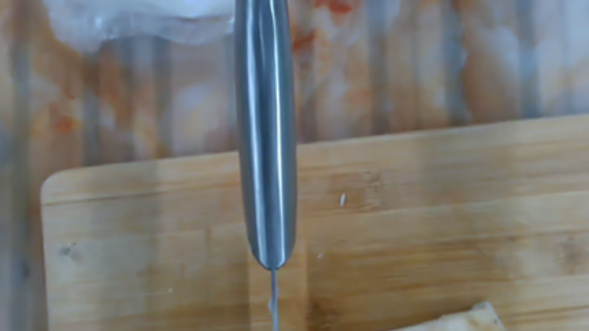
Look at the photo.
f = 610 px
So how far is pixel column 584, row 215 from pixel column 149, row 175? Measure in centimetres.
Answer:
Approx. 22.3 cm.
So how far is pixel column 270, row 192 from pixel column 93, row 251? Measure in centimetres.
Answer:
Approx. 18.7 cm.
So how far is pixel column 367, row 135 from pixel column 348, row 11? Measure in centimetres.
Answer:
Approx. 7.1 cm.
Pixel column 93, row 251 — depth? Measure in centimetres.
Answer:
Approx. 31.8 cm.
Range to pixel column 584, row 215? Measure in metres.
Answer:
Approx. 0.313 m.
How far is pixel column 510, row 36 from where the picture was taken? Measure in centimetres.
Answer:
Approx. 34.3 cm.
